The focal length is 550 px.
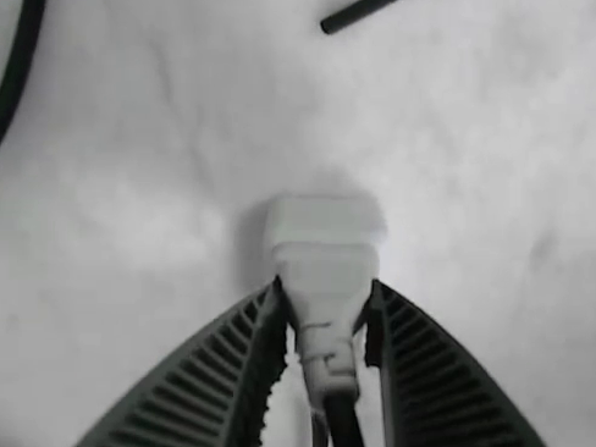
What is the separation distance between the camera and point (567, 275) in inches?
5.67

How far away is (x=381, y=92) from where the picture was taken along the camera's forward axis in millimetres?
127

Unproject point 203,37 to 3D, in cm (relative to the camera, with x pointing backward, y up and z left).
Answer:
(-12.6, 4.3, 2.2)

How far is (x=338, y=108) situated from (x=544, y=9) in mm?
49

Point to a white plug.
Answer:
(321, 239)

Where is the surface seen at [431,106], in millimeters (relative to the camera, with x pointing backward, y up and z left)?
(-127, 27, -31)

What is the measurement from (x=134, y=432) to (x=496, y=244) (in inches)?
3.87

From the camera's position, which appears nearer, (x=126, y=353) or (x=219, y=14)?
(x=219, y=14)

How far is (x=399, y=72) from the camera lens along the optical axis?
0.12m

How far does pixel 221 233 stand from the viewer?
0.15m

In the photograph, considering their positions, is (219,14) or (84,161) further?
(84,161)

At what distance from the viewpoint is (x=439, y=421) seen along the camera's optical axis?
0.09 m

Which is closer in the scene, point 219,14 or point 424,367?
point 424,367

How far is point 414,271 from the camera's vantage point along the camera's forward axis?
149mm

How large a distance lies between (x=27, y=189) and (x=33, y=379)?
0.223ft

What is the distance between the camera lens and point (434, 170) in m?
0.14

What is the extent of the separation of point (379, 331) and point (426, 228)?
0.04 meters

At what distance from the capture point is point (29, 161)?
0.480 ft
